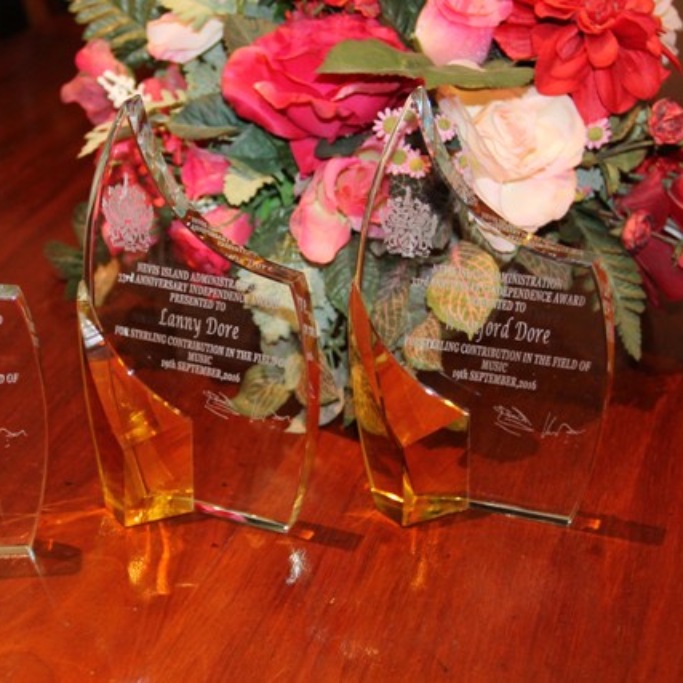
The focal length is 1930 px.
The object referred to as the green leaf located at <419, 67> is roughly 10.4 centimeters long.
In reality, the red flower located at <307, 91> is 9.6 centimeters wide.
A gripper closing on the white flower located at <520, 151> needs an opening of about 8.0 centimeters.
